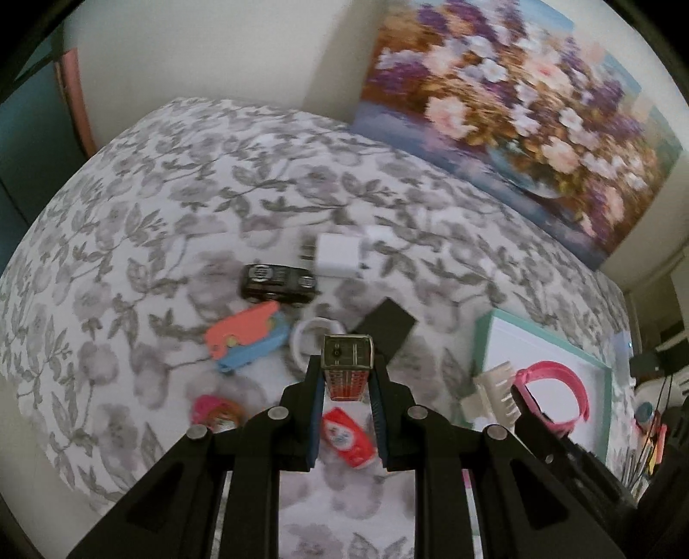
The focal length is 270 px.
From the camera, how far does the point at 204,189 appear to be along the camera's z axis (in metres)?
0.296

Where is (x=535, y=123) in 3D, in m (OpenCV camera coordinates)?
(0.305, -0.273, 0.266)

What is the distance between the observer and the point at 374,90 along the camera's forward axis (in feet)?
1.107

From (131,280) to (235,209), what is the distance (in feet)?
0.494

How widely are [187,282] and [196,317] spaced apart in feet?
0.133

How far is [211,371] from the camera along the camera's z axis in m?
0.204

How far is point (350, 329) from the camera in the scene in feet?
0.801

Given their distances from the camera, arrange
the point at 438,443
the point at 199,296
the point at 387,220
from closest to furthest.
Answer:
the point at 438,443
the point at 199,296
the point at 387,220

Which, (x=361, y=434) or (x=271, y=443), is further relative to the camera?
(x=361, y=434)

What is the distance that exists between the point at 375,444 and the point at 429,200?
318mm

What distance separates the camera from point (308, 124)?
0.402m

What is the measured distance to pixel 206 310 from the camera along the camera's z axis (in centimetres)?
22.7

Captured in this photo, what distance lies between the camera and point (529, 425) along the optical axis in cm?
11.8

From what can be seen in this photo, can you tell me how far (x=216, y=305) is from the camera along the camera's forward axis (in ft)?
0.759

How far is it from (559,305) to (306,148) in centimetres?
46.6

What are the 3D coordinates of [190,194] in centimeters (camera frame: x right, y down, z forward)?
(-20.1, -13.3, 28.9)

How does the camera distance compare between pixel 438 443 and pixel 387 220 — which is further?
pixel 387 220
